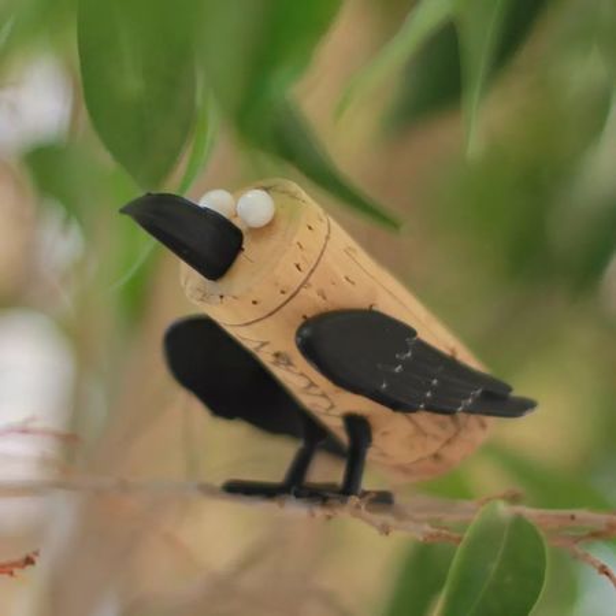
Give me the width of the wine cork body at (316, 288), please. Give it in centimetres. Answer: Approx. 2.5 centimetres
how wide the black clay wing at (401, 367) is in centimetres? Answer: Approx. 1.1 centimetres
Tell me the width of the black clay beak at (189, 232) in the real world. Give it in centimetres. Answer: Approx. 0.7 centimetres
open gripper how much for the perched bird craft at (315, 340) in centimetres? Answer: Approx. 3.6 centimetres
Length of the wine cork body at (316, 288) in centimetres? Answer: Approx. 4.2 centimetres
